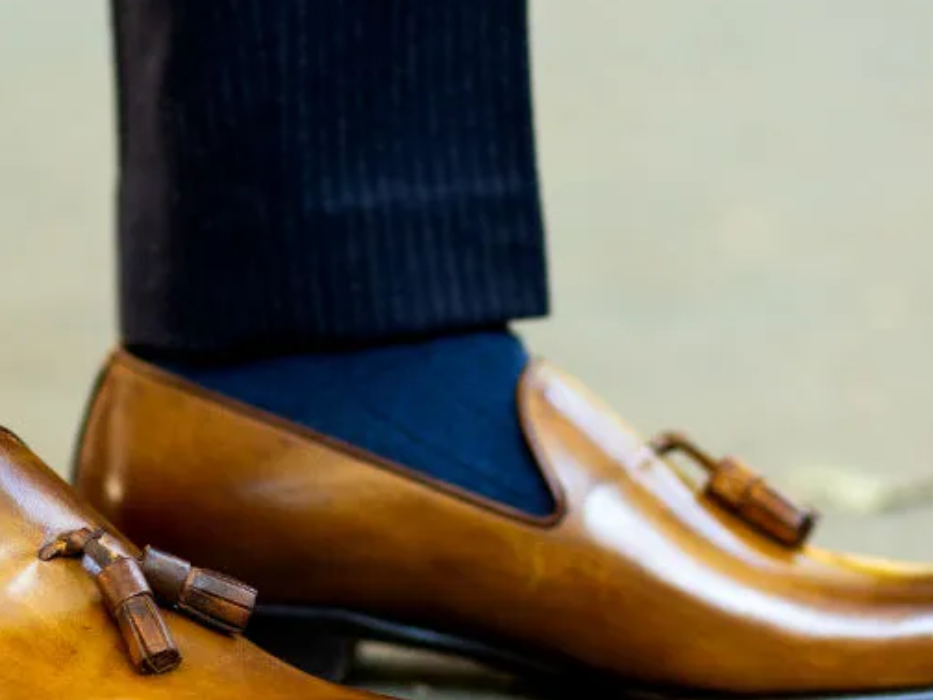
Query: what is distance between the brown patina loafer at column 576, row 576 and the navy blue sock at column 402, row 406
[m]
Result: 0.070 m
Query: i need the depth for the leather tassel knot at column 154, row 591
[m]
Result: 0.818 m
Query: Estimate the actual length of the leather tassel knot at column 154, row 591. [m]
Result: 0.053 m
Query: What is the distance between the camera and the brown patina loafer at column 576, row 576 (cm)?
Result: 92.5 cm
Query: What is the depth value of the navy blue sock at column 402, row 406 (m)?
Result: 0.943 m
